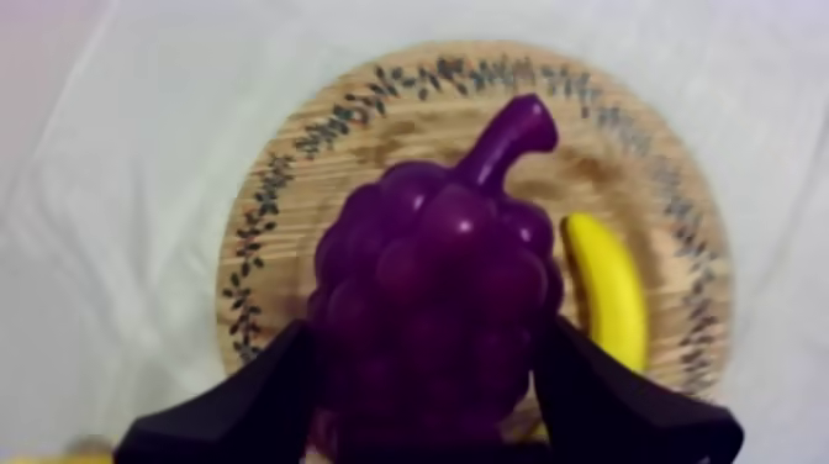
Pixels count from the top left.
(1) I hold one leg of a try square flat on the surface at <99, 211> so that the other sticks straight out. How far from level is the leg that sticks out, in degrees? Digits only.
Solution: 90
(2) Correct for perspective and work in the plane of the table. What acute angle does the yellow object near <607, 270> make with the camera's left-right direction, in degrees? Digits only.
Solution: 77
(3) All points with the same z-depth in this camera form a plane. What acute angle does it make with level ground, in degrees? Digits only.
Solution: 10
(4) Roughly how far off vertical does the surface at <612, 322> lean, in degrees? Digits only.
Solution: 68
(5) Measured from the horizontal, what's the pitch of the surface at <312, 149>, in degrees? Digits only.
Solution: 8
